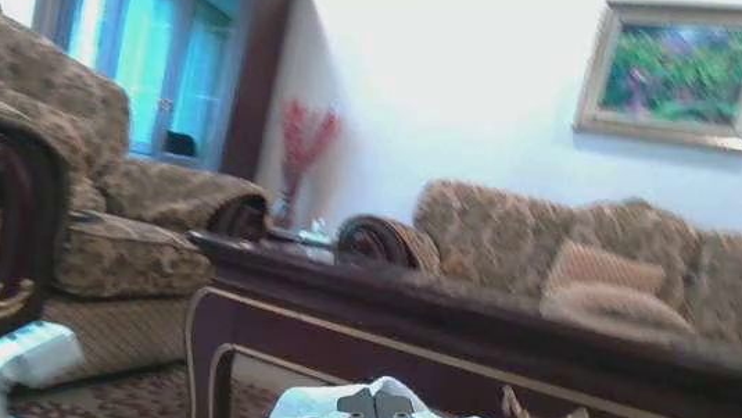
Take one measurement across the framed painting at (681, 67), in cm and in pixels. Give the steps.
Physical span ≈ 65.6 cm
Opposite edges: (671, 141), (690, 5)
Apparent span = sqrt((690 - 671)^2 + (141 - 5)^2) = 137 px
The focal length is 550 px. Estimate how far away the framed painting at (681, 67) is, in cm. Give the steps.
Distance = focal length * physical span / apparent span = 550 * 65.6 / 137 = 263.4 cm
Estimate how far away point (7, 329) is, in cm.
116.5
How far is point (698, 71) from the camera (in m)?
2.60
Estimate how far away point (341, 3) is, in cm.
330.9
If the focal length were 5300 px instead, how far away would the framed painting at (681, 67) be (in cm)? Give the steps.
Distance = focal length * physical span / apparent span = 5300 * 65.6 / 137 = 2537.8 cm
